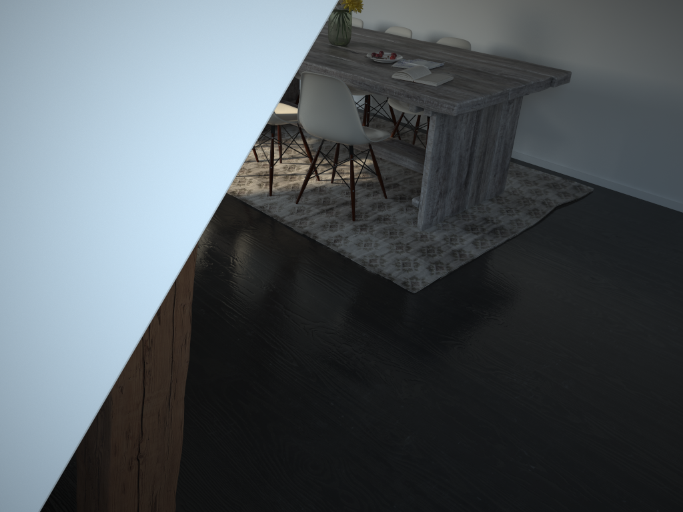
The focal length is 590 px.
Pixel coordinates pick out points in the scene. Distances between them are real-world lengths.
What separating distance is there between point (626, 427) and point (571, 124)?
2.50 m

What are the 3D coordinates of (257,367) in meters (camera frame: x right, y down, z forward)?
(-0.31, 0.42, 2.21)

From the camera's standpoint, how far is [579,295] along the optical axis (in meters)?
2.76

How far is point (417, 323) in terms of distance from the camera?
250 centimetres

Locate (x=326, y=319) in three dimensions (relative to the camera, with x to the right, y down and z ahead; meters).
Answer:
(-0.06, 0.27, 2.49)

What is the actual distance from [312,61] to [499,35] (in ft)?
5.33

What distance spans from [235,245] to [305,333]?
81cm

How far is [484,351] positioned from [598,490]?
683mm

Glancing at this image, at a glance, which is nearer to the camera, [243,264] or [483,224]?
[243,264]

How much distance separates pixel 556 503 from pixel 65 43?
1884 mm

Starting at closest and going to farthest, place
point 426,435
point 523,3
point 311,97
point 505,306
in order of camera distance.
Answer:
point 426,435, point 505,306, point 311,97, point 523,3

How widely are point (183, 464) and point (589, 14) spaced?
3.48 meters

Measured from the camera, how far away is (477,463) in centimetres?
187

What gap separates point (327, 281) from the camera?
2.76m

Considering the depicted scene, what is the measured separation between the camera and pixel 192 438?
1.90 meters

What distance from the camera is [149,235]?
0.28 meters

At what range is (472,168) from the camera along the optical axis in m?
3.36

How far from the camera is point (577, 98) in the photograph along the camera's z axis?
3.89m

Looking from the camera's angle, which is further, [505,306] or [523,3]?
[523,3]

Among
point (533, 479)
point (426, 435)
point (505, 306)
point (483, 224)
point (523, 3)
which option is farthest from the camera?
point (523, 3)

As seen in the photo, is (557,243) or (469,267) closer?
(469,267)

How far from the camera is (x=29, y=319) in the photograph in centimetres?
25

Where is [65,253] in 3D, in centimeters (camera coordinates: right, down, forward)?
(-12, 0, 25)
